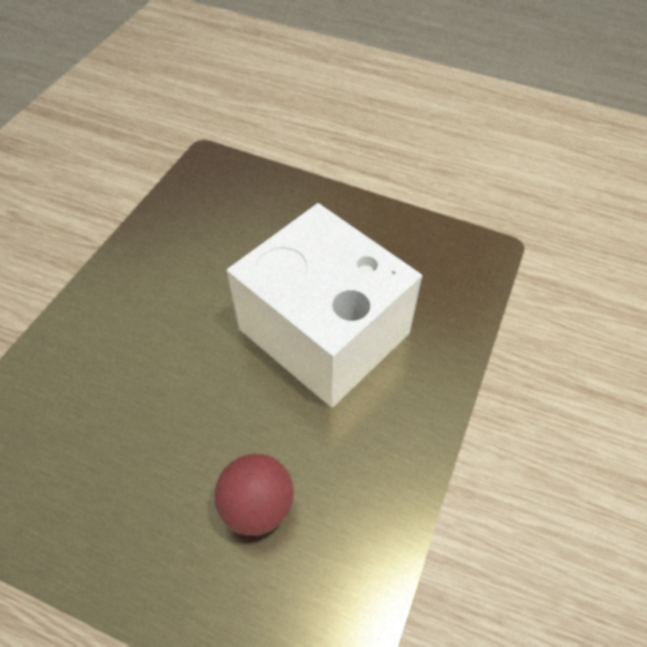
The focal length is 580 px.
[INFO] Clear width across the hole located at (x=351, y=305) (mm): 28
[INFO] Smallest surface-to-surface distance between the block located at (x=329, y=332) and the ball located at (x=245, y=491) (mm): 65
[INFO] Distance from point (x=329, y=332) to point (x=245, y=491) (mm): 116
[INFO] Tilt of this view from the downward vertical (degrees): 34
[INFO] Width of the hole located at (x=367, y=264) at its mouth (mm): 17
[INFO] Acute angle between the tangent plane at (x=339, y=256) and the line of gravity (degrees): 90
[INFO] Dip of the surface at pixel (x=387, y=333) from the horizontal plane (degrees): 90
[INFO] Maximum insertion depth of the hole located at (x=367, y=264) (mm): 12
